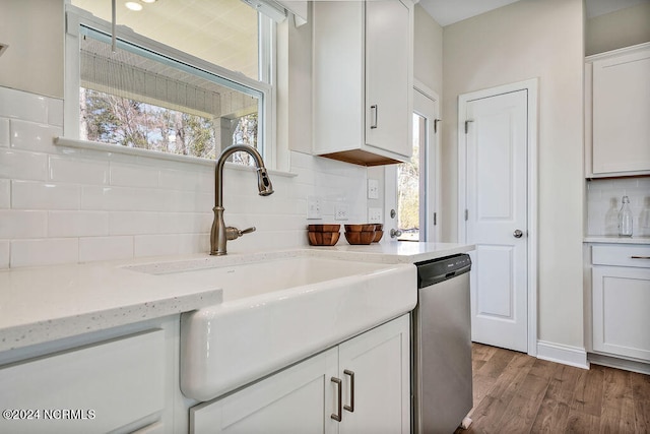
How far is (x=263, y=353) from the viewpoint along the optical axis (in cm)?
65

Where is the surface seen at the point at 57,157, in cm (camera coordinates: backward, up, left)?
(-103, 17, 77)

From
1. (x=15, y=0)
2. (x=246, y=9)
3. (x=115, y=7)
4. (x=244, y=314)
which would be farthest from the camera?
(x=246, y=9)

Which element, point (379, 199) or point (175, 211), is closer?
point (175, 211)

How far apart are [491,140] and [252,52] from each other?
2.09 meters

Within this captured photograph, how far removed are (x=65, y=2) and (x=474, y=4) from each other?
9.64 ft

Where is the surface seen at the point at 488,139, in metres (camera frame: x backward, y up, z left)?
(-2.94, 0.64, -1.35)

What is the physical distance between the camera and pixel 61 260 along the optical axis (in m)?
1.02

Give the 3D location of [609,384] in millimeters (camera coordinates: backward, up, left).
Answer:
(-2232, -1054, -1791)

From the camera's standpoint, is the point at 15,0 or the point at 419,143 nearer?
the point at 15,0

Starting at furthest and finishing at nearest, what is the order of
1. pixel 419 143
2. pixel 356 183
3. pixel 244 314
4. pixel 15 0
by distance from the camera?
pixel 419 143
pixel 356 183
pixel 15 0
pixel 244 314

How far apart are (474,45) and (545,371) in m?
2.62

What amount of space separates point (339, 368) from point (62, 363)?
0.62m

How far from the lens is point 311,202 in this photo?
1.87 meters

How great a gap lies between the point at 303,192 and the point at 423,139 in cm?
165

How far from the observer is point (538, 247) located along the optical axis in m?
2.70

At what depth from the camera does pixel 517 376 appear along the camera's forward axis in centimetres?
234

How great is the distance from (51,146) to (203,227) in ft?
1.77

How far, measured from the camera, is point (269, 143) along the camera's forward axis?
1778mm

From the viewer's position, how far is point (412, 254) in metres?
1.28

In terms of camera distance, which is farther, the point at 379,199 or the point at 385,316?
the point at 379,199

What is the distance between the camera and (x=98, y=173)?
111 cm

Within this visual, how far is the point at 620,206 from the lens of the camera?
9.17 feet
